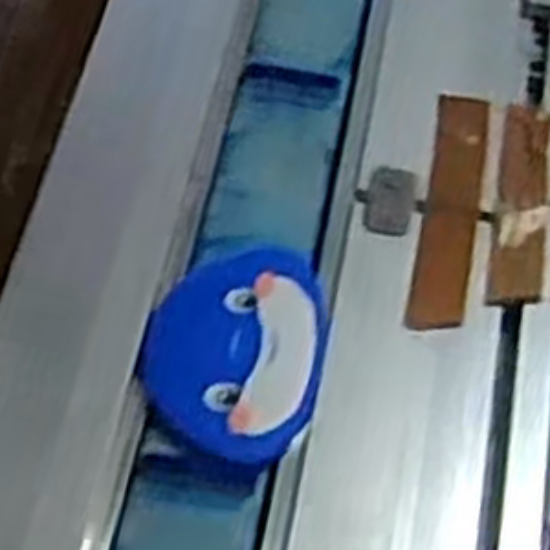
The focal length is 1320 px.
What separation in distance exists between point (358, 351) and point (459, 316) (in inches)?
1.76

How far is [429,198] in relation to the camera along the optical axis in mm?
566

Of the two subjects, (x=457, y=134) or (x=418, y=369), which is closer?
(x=418, y=369)

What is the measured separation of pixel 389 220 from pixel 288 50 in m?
0.105

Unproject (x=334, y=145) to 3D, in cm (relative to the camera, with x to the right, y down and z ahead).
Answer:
(2.6, -5.7, 57.6)

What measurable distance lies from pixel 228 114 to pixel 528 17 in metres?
0.158

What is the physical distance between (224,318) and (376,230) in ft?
0.258

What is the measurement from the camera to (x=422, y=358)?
0.522 metres

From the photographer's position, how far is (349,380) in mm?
515

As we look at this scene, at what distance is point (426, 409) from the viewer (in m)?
0.509

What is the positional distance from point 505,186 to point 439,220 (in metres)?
0.036

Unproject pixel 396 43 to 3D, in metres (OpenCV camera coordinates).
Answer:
(0.057, -0.108, 0.609)

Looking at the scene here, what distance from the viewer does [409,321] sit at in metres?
0.530

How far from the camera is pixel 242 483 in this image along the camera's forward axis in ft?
1.616

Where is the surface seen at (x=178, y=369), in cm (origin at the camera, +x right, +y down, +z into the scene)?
(-3.7, 3.7, 51.2)

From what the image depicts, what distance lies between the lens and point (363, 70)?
1.951 ft

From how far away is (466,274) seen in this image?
0.540 m

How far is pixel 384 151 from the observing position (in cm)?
57.4

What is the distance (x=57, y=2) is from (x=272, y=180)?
14.8 cm
